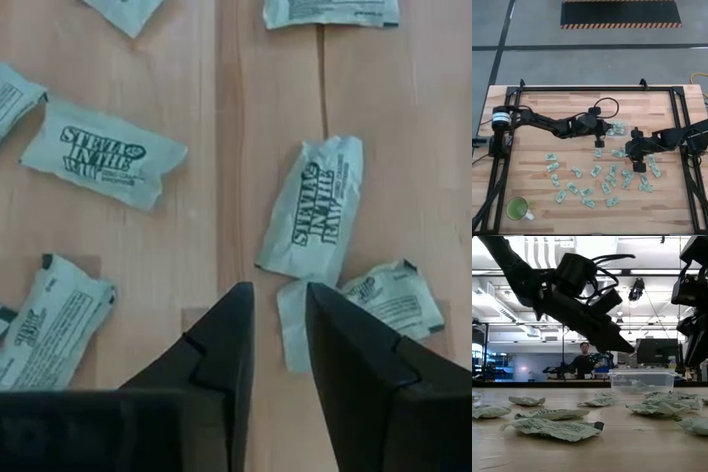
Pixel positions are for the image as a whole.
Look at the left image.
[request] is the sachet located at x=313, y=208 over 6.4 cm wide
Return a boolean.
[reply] False
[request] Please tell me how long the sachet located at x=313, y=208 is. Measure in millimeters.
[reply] 58 mm.
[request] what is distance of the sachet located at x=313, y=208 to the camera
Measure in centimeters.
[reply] 16.0 cm.
